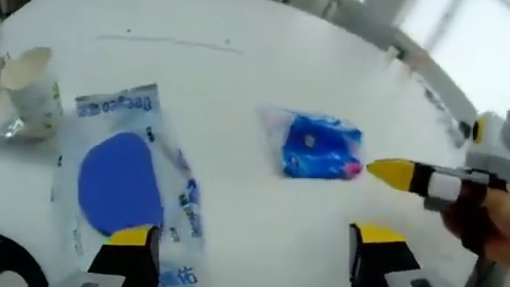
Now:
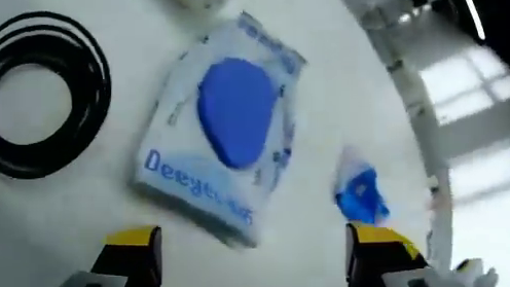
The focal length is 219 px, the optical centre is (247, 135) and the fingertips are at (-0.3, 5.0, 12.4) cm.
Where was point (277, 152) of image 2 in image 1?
[182, 195]
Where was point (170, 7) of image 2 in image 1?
[30, 151]
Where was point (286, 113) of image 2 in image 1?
[167, 150]
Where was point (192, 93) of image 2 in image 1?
[79, 213]
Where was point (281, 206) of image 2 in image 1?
[220, 233]
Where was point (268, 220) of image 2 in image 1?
[214, 259]
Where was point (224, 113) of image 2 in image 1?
[111, 207]
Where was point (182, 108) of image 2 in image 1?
[79, 233]
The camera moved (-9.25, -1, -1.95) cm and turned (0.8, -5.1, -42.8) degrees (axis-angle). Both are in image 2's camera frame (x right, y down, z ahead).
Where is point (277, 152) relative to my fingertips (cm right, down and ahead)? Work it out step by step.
Match in image 1: (182, 195)
Lens distortion: small
Without the rotation = (182, 195) rotated by (-0.8, 5.1, 42.8) degrees = (177, 144)
Shift in x = 177 - 277 = -100 px
Pixels from centre = 177 - 247 = -70 px
Depth = (focal length * move right - pixels from centre * move ahead) / shift = (219 * (-9.25) - (-70) * (-1.95)) / (-100) = (-2025.75 - 136.5) / (-100) = -2162.25 / (-100) = 21.6 cm
Right of the camera = (x - centre x) * depth / focal length = (277 - 247) * 21.6 / 219 = 3.0 cm
Down from the camera = (y - centre y) * depth / focal length = (152 - 135) * 21.6 / 219 = 1.7 cm
Offset = (right, down, depth) - fingertips = (3.0, 1.7, 21.6) - (-0.3, 5.0, 12.4) = (3.3, -3.3, 9.2) cm
Between the fingers? no
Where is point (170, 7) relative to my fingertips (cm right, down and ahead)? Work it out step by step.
Match in image 1: (30, 151)
Lens distortion: too large to triangulate
Depth ~ 18.5 cm
Right of the camera ~ -7.9 cm
Down from the camera ~ -12.9 cm
Offset = (right, down, depth) - fingertips = (-7.9, -12.9, 18.5) - (-0.3, 5.0, 12.4) = (-7.6, -17.9, 6.1) cm
Between the fingers? no
